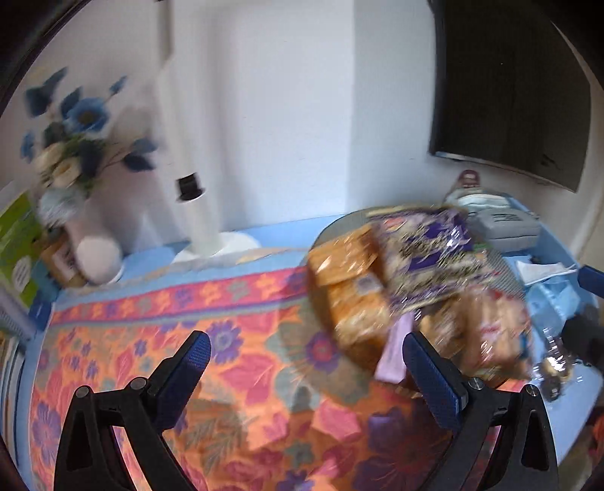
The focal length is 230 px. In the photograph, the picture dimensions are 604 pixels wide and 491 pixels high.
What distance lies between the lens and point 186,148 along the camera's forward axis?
247 mm

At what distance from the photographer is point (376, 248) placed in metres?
0.237

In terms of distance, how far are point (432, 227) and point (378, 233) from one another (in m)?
0.059

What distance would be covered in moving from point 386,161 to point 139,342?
1.632 feet

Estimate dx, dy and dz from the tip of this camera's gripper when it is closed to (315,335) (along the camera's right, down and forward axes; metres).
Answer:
(0.014, 0.042, 0.119)

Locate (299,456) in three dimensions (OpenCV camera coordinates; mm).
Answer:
(-4, 170, 156)

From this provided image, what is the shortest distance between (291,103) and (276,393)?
14.98 inches

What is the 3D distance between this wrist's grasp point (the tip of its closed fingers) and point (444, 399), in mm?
86

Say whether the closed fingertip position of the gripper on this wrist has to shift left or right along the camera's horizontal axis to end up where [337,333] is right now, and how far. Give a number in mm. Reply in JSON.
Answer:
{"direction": "right", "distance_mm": 28}

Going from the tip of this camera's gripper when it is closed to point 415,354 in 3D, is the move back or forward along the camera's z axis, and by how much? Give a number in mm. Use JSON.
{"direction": "back", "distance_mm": 38}

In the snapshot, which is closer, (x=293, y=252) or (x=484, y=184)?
(x=293, y=252)

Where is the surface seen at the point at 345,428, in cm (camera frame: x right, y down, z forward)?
(3.9, 14.9, 17.3)

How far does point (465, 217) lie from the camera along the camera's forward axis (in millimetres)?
198

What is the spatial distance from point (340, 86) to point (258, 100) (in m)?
0.128

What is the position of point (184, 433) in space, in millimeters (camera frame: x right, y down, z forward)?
(-120, 168, 166)

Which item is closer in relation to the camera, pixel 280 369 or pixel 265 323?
pixel 280 369

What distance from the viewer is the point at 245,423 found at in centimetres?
18.0

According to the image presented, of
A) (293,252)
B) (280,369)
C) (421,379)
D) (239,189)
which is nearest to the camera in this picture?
(421,379)

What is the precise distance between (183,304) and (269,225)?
0.220m

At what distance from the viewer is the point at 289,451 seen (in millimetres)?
160

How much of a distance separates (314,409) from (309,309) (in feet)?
0.389

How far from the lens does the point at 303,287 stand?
0.963 ft

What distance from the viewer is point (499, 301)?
13.9 cm

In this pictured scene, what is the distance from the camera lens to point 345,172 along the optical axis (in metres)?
0.388

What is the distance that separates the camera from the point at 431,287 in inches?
7.33

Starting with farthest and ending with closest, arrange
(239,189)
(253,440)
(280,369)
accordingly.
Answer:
(239,189), (280,369), (253,440)

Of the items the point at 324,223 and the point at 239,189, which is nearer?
the point at 239,189
